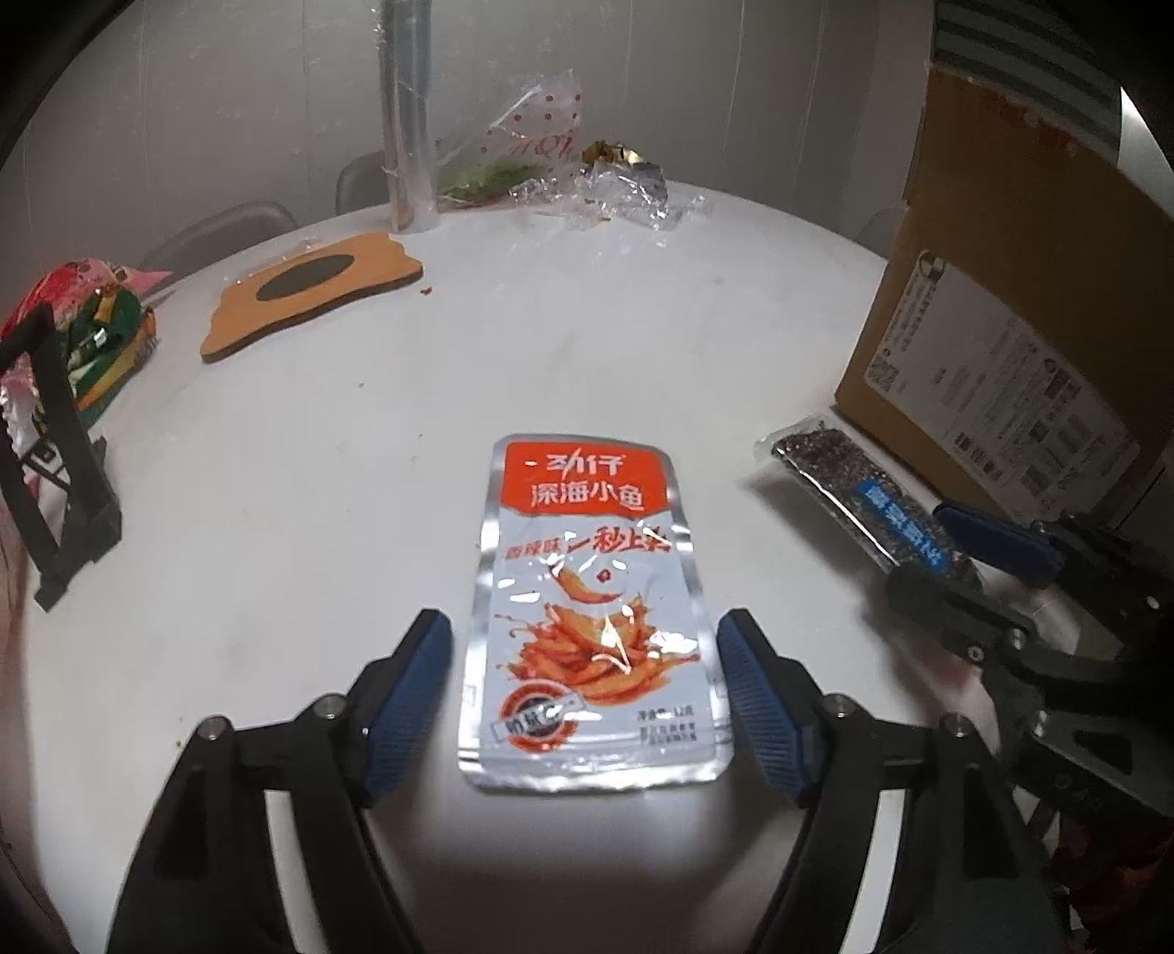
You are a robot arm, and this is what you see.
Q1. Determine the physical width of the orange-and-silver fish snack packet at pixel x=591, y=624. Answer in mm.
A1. 70mm

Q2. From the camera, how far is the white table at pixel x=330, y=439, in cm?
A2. 17.8cm

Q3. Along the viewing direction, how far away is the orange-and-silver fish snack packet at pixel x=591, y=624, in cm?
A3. 12.3cm

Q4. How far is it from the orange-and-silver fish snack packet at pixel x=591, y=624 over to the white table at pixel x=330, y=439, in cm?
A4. 14.2cm

